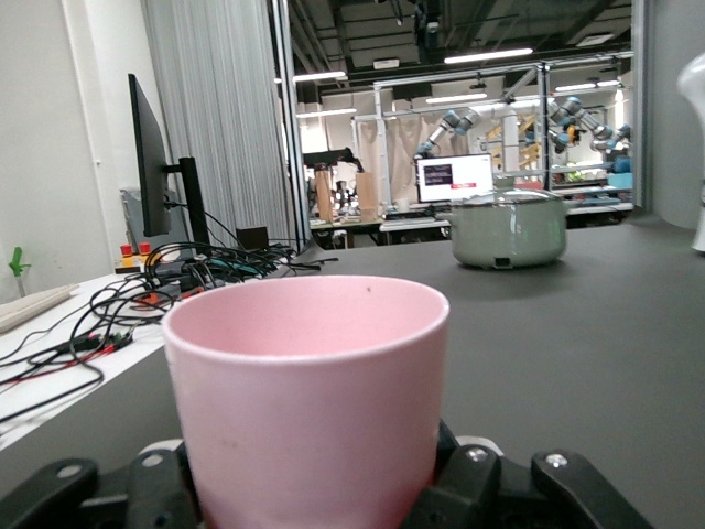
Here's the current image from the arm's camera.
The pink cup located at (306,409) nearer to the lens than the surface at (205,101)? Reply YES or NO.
YES.
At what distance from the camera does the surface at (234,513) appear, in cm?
Approximately 9 centimeters.
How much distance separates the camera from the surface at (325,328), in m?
Approximately 0.15 meters.
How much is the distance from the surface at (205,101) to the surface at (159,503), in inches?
Approximately 113 inches.
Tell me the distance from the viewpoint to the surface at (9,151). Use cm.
Approximately 221 centimeters.
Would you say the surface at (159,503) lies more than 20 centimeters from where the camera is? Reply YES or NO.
NO.
